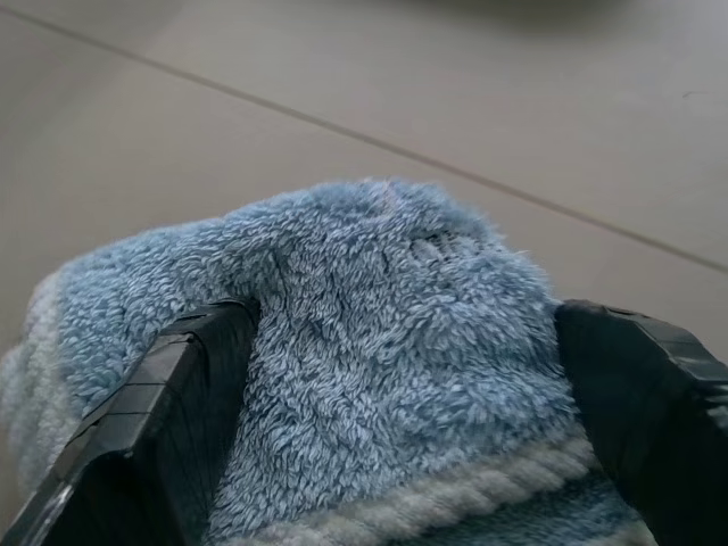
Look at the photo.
Give the depth of the point at 702,362 relative to the camera. Measure in mm. Just the number. 65
nearer the camera? the point at 380,259 or the point at 689,410 point at 689,410
distance camera the point at 149,319
Measure in mm. Just the number. 94
Straight-line distance, the point at 523,350 to the point at 380,259? Measure in mm. Just the number. 35
